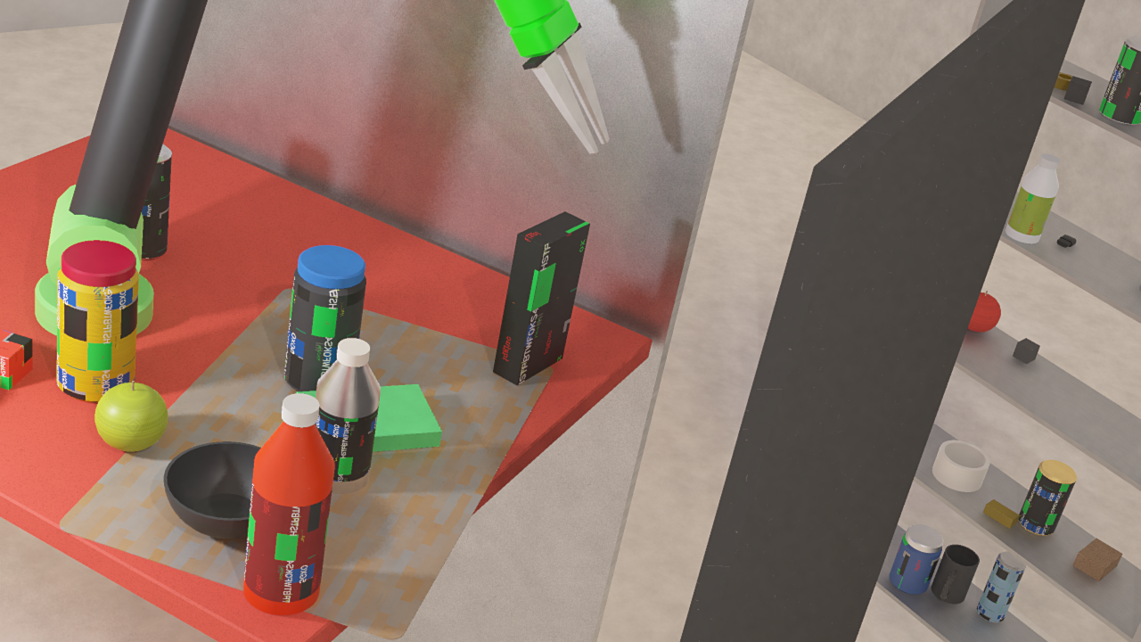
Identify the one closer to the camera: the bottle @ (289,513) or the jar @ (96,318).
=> bottle
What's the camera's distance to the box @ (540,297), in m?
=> 1.68
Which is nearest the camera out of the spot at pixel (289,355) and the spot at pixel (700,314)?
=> spot at pixel (289,355)
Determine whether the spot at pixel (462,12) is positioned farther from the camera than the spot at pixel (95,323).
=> Yep.
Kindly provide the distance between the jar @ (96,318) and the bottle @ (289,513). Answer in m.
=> 0.35
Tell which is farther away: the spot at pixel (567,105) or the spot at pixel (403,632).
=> spot at pixel (567,105)
